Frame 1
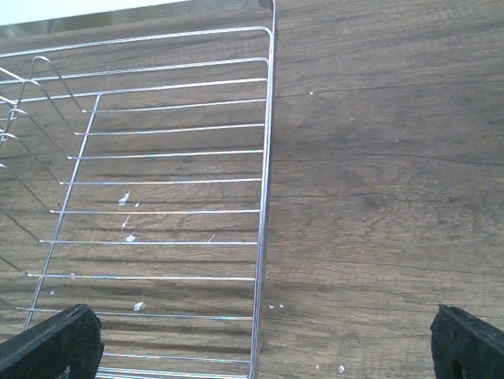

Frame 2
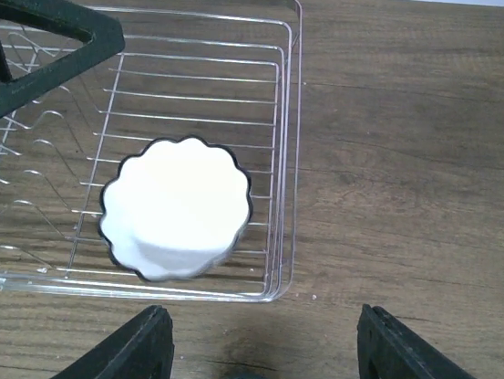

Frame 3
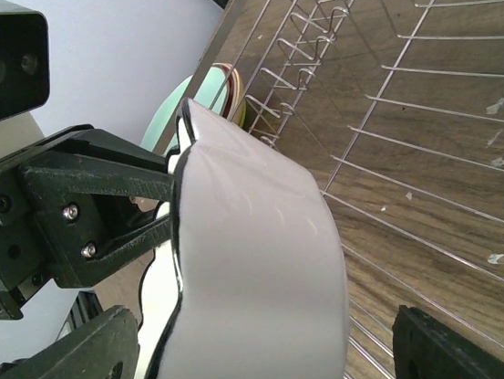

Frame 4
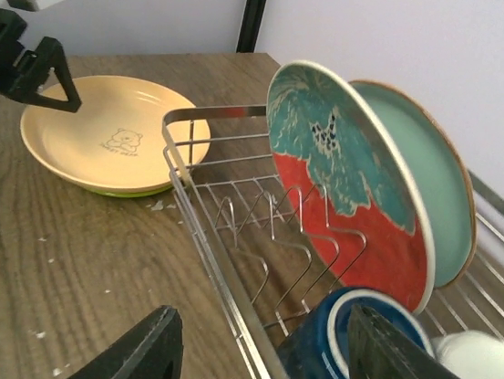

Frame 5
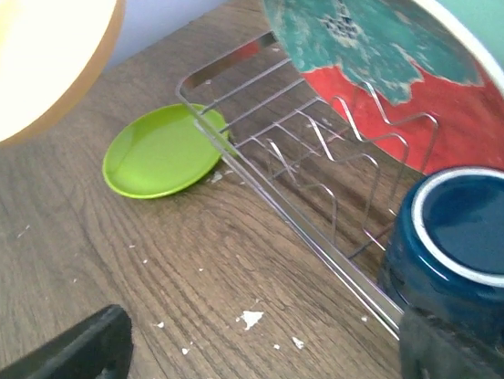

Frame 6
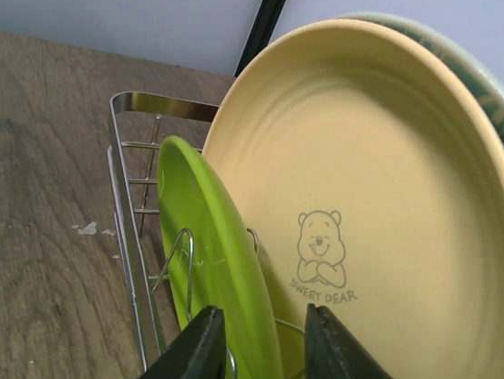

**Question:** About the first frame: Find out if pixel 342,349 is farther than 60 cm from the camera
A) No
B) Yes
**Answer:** A

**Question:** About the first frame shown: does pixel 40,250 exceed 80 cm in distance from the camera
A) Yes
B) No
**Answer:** B

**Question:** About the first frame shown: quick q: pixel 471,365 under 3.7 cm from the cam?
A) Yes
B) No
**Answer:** B

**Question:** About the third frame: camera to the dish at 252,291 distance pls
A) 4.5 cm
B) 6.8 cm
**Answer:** B

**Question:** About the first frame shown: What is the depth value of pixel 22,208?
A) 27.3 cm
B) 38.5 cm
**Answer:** B

